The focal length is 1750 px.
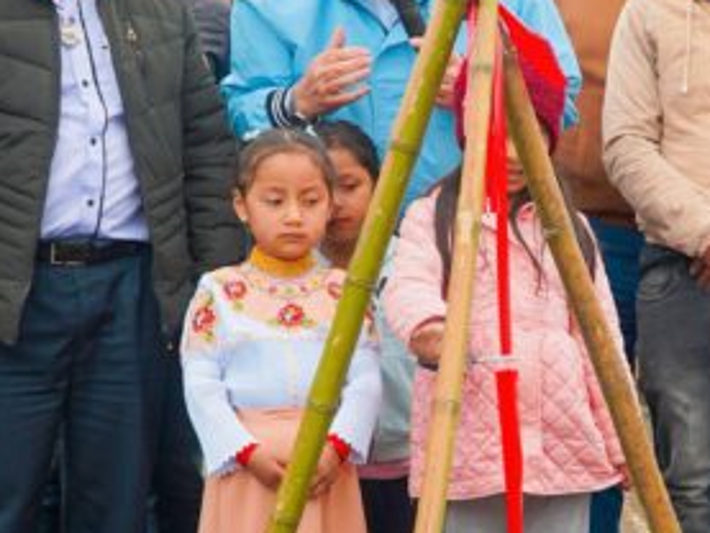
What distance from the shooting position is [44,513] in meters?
4.44

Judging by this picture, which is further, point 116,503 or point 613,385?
point 116,503

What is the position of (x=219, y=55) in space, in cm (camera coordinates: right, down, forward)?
(-38, -59, 492)

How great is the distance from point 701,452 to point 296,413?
3.35 feet

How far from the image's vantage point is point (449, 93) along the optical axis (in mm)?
3712

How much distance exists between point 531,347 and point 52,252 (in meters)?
1.03

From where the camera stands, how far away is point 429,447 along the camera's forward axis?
3.04 metres

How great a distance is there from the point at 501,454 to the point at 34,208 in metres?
1.09

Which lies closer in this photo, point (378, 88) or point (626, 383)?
point (626, 383)

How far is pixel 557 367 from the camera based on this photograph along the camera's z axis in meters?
3.62

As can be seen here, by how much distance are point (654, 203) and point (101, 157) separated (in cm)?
127

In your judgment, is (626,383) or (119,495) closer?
(626,383)

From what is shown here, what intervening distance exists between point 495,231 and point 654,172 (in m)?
0.67

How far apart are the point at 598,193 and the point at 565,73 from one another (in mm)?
633

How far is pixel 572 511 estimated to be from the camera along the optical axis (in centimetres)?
363

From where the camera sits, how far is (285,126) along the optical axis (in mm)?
3856

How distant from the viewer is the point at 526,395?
3587 millimetres

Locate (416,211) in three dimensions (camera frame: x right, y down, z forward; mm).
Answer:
(131, -117, 3726)

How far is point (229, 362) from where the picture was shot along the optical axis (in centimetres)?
374

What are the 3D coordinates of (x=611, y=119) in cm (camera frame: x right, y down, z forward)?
(62, -36, 419)

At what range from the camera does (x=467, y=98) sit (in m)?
3.17
